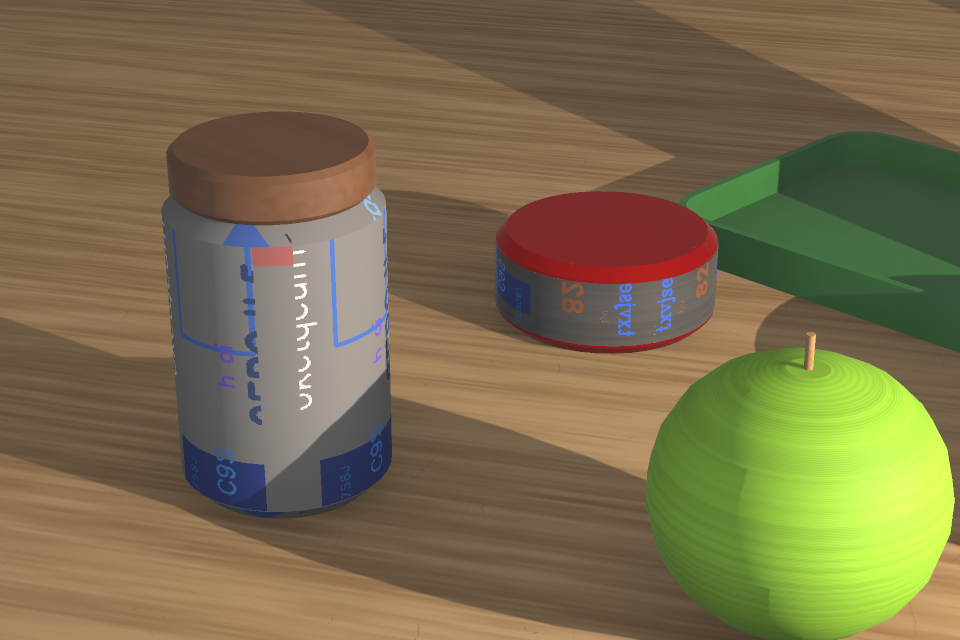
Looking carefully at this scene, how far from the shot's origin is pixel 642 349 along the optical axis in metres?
0.67

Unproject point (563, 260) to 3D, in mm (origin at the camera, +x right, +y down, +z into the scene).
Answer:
(31, -22, 661)

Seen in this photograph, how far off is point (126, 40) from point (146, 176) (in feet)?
0.76

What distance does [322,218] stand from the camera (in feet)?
1.73

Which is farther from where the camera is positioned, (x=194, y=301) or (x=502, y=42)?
(x=502, y=42)

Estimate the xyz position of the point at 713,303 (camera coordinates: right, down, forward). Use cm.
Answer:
(8.9, -0.6, 69.0)

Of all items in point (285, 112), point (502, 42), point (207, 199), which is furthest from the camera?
point (502, 42)

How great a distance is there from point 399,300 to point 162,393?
0.373 feet

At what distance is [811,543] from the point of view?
46.2 cm

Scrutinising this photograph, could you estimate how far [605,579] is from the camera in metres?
0.53

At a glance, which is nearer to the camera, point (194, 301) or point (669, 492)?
point (669, 492)

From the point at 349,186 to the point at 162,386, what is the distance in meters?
0.15

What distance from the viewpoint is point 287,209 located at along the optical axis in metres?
0.52

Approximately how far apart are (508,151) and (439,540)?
0.35 m

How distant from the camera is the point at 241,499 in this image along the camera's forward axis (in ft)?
1.83

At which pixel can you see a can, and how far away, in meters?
(605,271), 0.655 meters

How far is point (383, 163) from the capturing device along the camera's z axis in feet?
2.81

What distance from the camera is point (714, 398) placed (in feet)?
1.59
